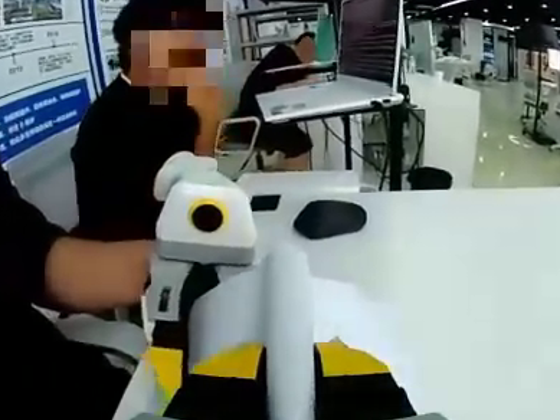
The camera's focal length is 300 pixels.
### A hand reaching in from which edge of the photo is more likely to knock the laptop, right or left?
right

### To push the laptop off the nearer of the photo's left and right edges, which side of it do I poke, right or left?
left

